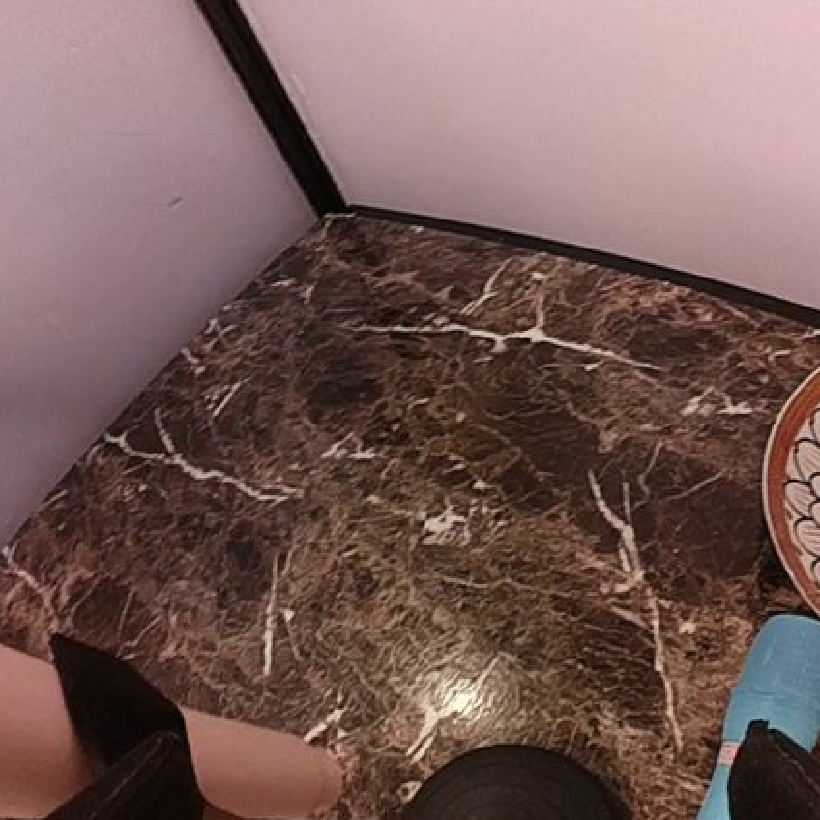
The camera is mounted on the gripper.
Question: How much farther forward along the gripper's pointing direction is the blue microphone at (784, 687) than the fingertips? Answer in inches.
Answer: ~4.3 in.

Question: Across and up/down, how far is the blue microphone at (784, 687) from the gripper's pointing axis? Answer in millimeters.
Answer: Right by 131 mm / down by 106 mm.

